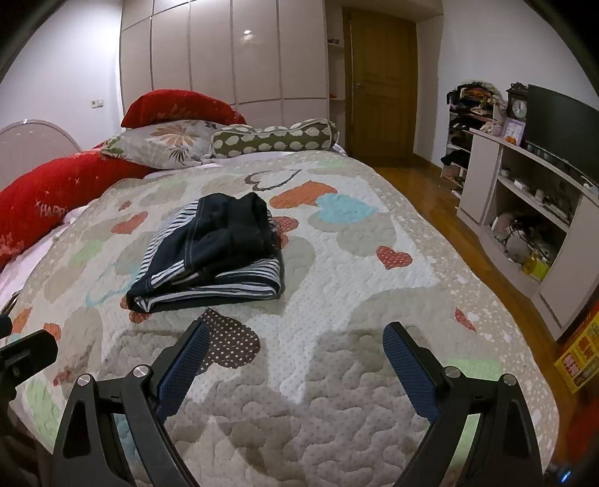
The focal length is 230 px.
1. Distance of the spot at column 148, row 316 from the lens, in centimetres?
Somewhere near 20.0 centimetres.
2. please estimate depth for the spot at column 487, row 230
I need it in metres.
1.075 metres or so.
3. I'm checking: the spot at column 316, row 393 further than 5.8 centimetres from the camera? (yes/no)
yes
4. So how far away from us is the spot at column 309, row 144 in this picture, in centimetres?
Somewhere near 67.0 centimetres.
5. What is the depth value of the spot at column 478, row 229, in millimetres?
Its depth is about 1161 millimetres.
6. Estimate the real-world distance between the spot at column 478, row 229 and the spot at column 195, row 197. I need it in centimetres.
Looks like 159.0 centimetres.
